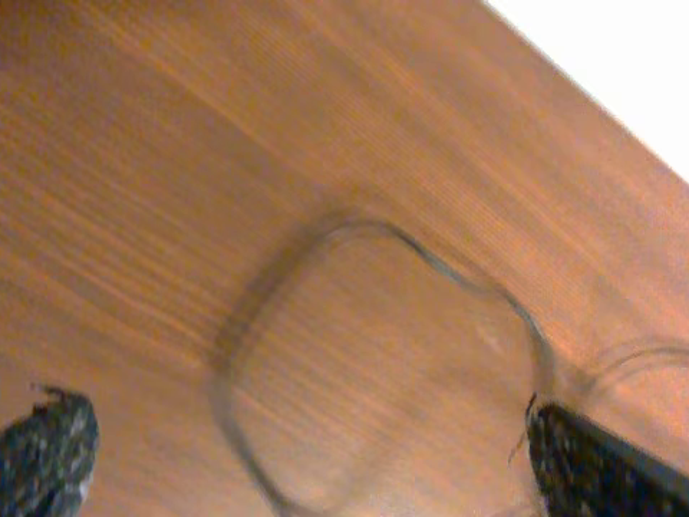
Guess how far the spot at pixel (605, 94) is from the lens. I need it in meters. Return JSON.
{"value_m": 0.280}
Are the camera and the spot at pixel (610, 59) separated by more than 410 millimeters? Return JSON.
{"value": false}
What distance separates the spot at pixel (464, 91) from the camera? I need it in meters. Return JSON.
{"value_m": 0.254}
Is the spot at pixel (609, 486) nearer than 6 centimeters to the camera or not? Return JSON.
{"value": false}
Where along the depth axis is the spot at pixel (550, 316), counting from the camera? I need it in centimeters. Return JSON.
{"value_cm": 26.1}
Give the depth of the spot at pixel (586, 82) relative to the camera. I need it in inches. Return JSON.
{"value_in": 11.0}
